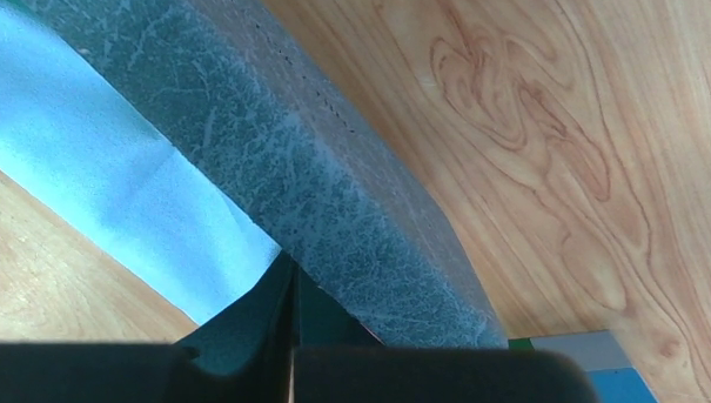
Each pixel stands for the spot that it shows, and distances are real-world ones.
The spot at pixel (13, 19) lies at a distance from the spot at pixel (261, 178) of about ten centimetres.
Seen from the camera, the spot at pixel (295, 330) lies at a depth of nine centimetres.
Looking through the camera, the spot at pixel (279, 287) is about eleven centimetres away.
Of the spot at pixel (695, 259) and the spot at pixel (261, 178), nearest the camera position is the spot at pixel (261, 178).
In camera coordinates, the spot at pixel (13, 19) has a depth of thirteen centimetres.
The spot at pixel (186, 53) lies at roughly seven centimetres from the camera.
The camera sees the spot at pixel (634, 397) at a depth of eighteen centimetres.
